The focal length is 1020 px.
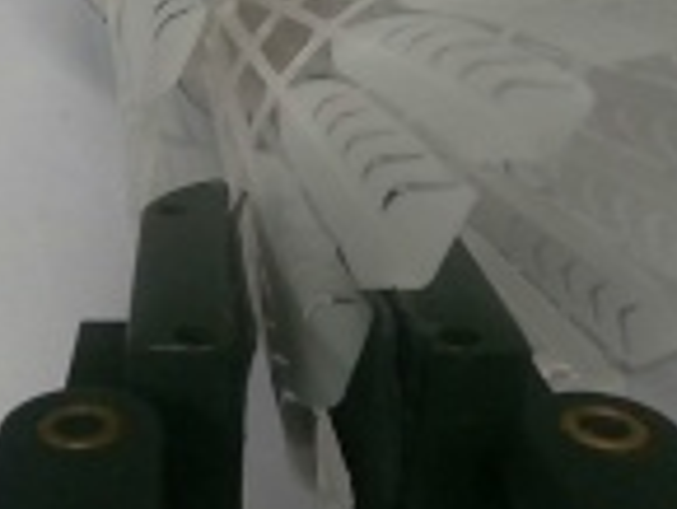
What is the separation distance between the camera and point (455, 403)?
0.08 meters

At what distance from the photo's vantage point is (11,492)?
63mm

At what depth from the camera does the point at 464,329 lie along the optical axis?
0.08 metres

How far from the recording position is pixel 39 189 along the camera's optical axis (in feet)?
0.49

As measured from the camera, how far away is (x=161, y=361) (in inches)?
2.95

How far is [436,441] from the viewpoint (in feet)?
0.25

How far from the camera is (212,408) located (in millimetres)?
76

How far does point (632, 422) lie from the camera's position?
76 mm

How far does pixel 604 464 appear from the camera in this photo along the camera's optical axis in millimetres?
71

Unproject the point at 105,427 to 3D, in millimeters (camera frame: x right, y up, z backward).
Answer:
(-17, -12, -71)
